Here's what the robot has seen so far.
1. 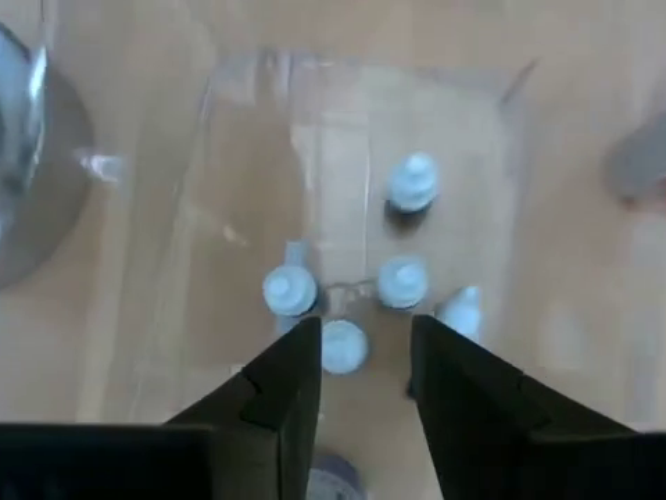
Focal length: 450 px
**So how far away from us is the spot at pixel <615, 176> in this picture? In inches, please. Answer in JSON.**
{"answer_in": 7.2}

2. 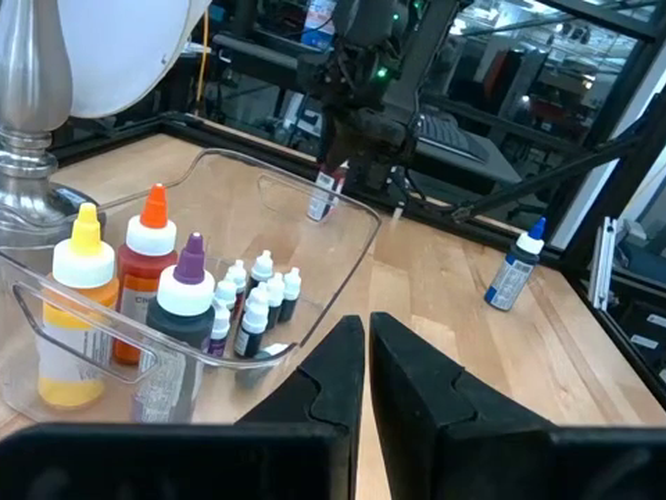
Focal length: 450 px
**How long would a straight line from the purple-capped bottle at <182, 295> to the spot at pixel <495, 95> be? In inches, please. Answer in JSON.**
{"answer_in": 108.1}

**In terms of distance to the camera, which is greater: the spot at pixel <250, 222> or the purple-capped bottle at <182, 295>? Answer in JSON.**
{"answer": "spot at pixel <250, 222>"}

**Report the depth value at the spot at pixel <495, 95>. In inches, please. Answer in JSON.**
{"answer_in": 102.4}

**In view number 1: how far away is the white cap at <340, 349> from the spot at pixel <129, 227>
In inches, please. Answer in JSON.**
{"answer_in": 4.5}

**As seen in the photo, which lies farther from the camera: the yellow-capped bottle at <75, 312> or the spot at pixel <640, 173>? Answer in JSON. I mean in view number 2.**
{"answer": "spot at pixel <640, 173>"}

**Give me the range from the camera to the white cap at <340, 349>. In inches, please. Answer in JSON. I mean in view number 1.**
{"answer_in": 5.7}

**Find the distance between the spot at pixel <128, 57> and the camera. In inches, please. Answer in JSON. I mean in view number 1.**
{"answer_in": 8.5}

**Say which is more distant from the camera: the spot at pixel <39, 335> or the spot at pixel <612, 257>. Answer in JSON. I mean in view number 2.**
{"answer": "spot at pixel <612, 257>"}

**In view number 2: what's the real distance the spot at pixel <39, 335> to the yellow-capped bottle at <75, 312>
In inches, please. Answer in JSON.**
{"answer_in": 1.2}

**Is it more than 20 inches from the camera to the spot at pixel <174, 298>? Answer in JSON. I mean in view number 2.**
{"answer": false}

